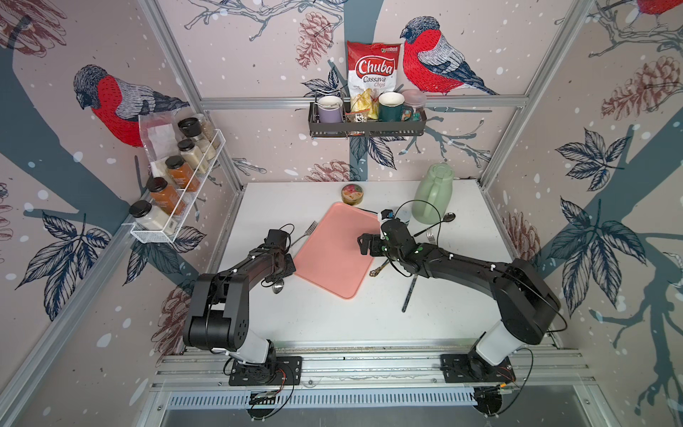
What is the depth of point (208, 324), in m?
0.425
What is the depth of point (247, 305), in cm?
49.0
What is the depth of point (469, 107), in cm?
101.8
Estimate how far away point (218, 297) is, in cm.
49.9
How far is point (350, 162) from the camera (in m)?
1.217
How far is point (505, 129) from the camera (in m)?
1.063
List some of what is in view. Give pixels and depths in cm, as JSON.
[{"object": "patterned handle steel fork", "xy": [406, 299], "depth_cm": 87.4}, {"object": "white wire spice rack", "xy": [221, 137], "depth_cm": 93.5}, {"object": "dark green mug", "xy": [392, 106], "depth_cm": 80.9}, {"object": "purple mug", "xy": [330, 109], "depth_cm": 82.1}, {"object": "round gold tin", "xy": [352, 194], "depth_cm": 115.2}, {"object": "brown spice jar back", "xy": [207, 128], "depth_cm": 86.3}]
